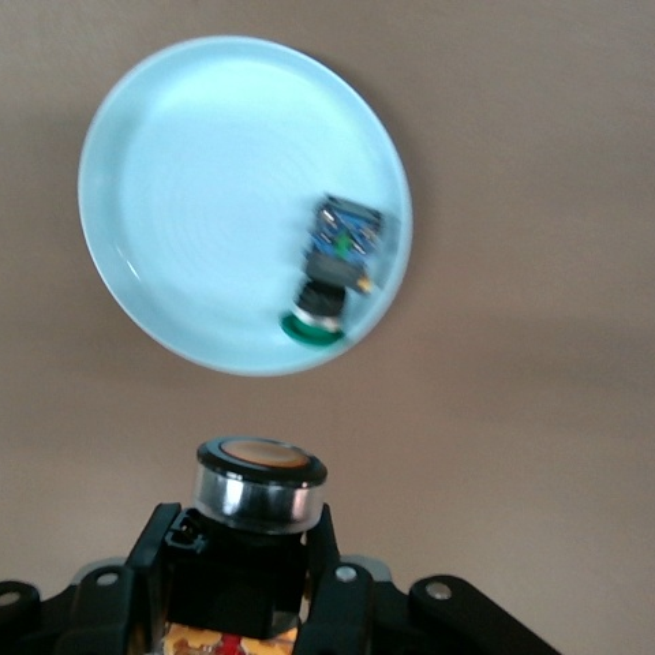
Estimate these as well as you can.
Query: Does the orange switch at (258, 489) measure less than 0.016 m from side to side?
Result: No
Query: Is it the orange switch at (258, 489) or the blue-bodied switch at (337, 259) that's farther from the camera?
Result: The blue-bodied switch
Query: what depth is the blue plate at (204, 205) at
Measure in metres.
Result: 0.303 m
